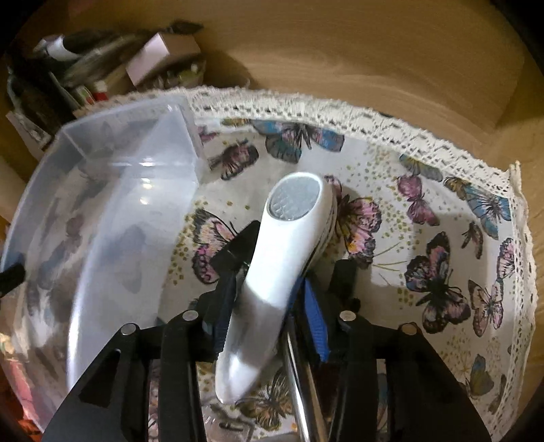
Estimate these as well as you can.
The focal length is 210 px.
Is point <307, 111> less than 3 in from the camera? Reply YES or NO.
NO

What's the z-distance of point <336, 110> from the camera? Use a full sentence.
The distance between the lens and point <336, 110> is 17.4 cm.

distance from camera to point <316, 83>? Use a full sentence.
Along the camera's viewing axis, point <316, 83> is 22.0 cm out.

